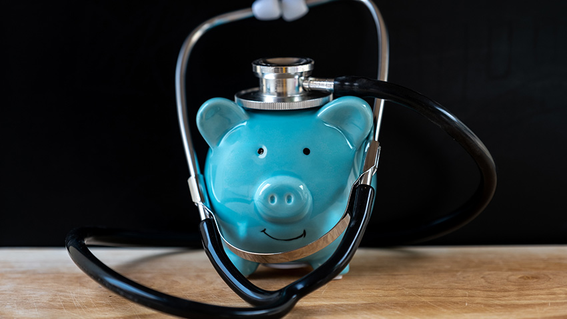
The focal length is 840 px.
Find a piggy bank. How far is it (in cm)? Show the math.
Location: (282, 173)
Opposite edges: (218, 223), (367, 105)
Size in the image = sqrt((367 - 218)^2 + (223 - 105)^2) = 190 px
Real size ≈ 9.0 cm
Depth = focal length * real size / size in the image = 840 * 9.0 / 190 = 39.8 cm
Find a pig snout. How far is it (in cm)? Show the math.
Location: (283, 199)
Opposite edges: (254, 198), (312, 200)
Size in the image = sqrt((312 - 254)^2 + (200 - 198)^2) = 58 px
Real size ≈ 2.7 cm
Depth = focal length * real size / size in the image = 840 * 2.7 / 58 = 39.1 cm
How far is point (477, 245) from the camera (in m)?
0.468
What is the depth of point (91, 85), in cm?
45.4
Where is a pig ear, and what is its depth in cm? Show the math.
Location: (348, 118)
Opposite edges: (326, 104), (369, 131)
Size in the image = sqrt((369 - 326)^2 + (131 - 104)^2) = 51 px
Real size ≈ 2.4 cm
Depth = focal length * real size / size in the image = 840 * 2.4 / 51 = 39.5 cm
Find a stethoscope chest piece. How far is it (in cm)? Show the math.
Location: (281, 86)
Opposite edges: (235, 95), (330, 92)
Size in the image = sqrt((330 - 235)^2 + (95 - 92)^2) = 95 px
Real size ≈ 4.6 cm
Depth = focal length * real size / size in the image = 840 * 4.6 / 95 = 40.7 cm
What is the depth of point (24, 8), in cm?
44.5
